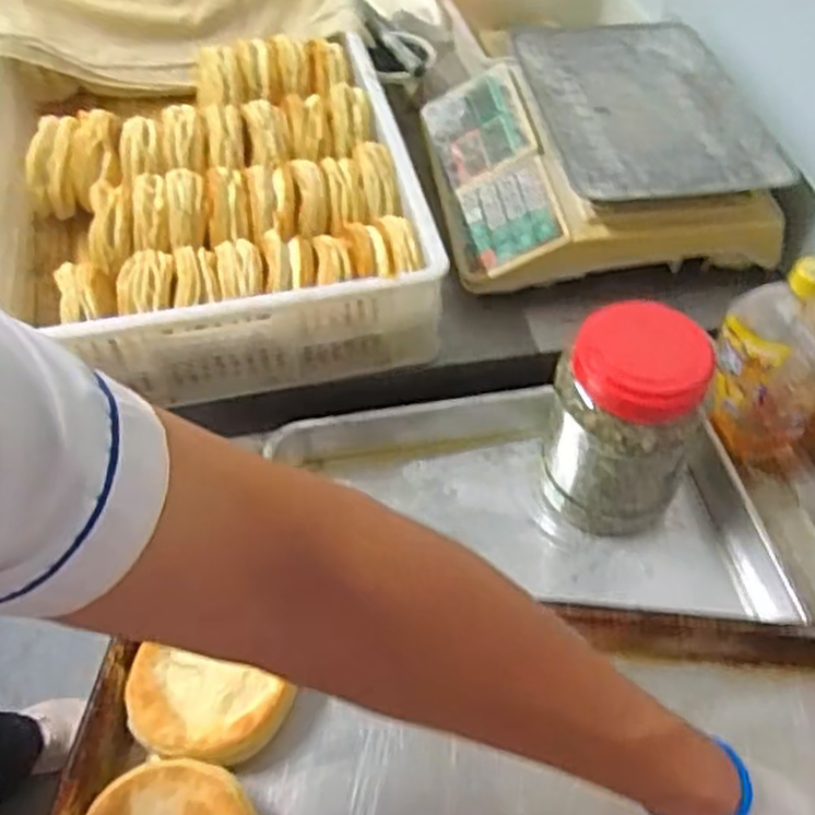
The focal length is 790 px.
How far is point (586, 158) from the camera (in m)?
0.845
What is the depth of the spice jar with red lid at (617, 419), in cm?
65.4
